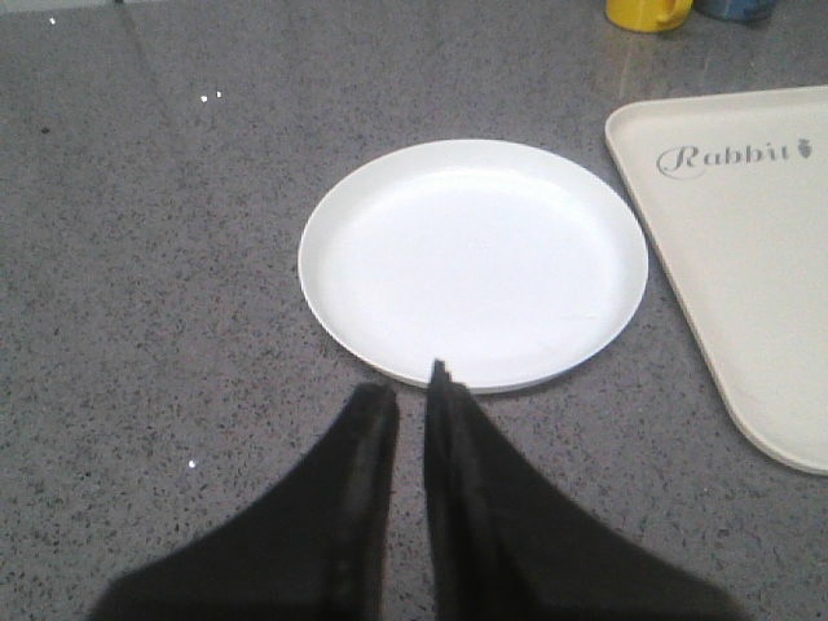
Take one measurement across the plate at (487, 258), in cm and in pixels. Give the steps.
Actual size ≈ 18.3 cm
Edge pixels: (301, 243), (644, 286)
Size in pixels = sqrt((644 - 301)^2 + (286 - 243)^2) = 346 px
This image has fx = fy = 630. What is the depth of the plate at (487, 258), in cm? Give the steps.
Depth = focal length * actual size / size in pixels = 630 * 18.3 / 346 = 33.3 cm
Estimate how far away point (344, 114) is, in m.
0.474
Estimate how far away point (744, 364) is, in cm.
30.3
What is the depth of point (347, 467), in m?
0.086
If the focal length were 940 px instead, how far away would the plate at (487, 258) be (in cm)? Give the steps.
Depth = focal length * actual size / size in pixels = 940 * 18.3 / 346 = 49.7 cm
